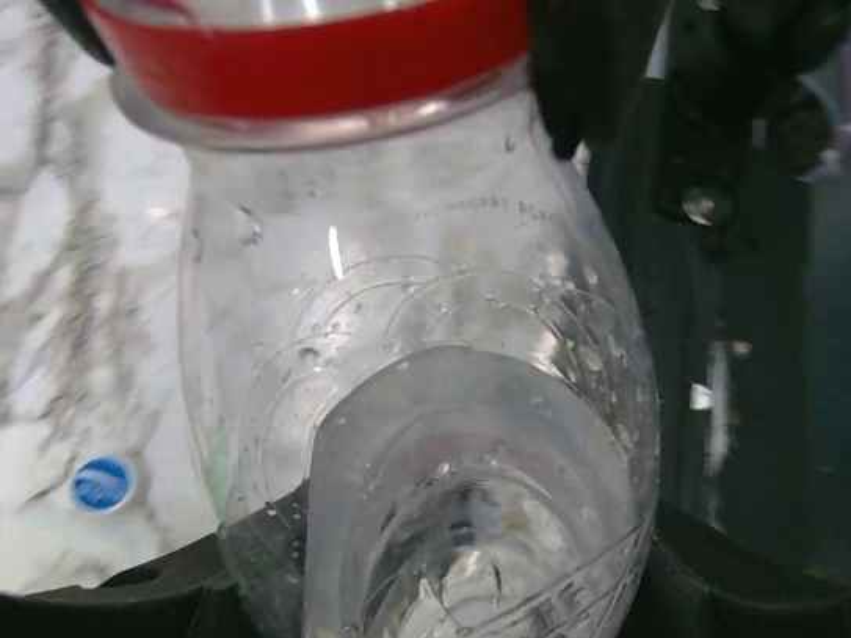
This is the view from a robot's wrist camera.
Q: The blue cap — how wide is it in reality (inches)?
A: The blue cap is approximately 1.1 in in width.
Q: What's the camera's distance to the blue cap (inches)?
A: From the viewpoint of this photo, the blue cap is 11.6 in away.
